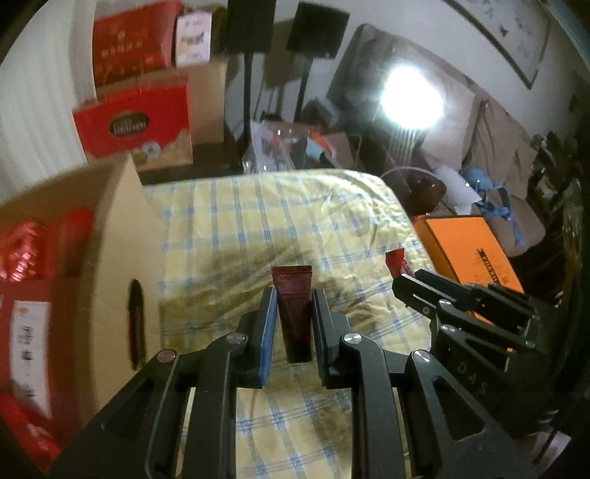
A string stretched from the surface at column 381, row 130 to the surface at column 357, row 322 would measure 54.1 centimeters.
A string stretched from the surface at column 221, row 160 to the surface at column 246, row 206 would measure 39.7 centimeters.
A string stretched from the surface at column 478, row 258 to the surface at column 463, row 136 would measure 86.6 centimeters.
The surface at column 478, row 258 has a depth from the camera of 28.2 centimeters.
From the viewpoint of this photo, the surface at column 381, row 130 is 54.9 centimeters away.
